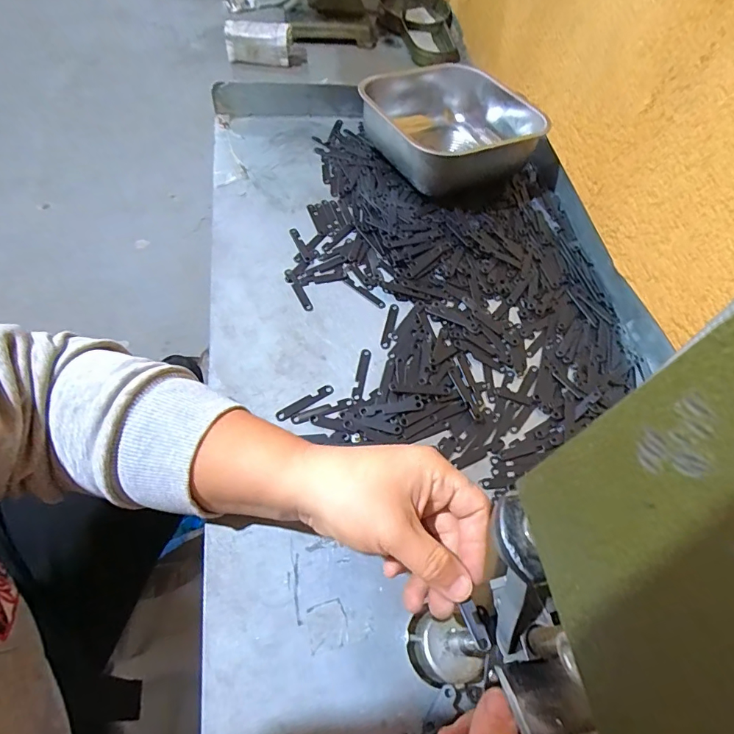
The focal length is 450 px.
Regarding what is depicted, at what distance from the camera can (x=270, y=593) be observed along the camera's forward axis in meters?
0.296

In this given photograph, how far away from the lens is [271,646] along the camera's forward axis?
28.1cm

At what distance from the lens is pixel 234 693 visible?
0.267m

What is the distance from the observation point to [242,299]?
41.8cm

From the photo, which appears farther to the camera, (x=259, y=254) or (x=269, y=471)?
(x=259, y=254)

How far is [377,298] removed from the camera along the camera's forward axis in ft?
1.432

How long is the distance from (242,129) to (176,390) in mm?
403

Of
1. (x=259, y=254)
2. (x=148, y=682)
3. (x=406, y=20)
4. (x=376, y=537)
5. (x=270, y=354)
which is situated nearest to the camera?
(x=376, y=537)

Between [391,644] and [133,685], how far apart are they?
0.306 meters

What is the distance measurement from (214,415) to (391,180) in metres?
0.360

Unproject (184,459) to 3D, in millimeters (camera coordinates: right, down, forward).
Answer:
(-109, 55, 270)

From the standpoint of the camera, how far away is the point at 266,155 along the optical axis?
53.3cm

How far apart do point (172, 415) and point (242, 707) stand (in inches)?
6.92

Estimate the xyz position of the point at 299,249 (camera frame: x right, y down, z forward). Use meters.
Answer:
(-0.068, -0.119, 0.457)

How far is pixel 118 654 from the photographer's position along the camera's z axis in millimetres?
514

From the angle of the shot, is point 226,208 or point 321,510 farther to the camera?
point 226,208

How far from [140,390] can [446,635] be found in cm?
24.6

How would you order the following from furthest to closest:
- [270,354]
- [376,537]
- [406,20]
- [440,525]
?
[406,20], [270,354], [440,525], [376,537]

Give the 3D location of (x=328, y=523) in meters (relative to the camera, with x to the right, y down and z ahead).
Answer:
(-0.022, 0.088, 0.254)

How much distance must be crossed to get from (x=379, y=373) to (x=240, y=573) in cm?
18.5

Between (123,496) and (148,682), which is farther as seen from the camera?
(148,682)

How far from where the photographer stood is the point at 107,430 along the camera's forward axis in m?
0.274

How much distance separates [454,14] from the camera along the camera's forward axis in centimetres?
226.9
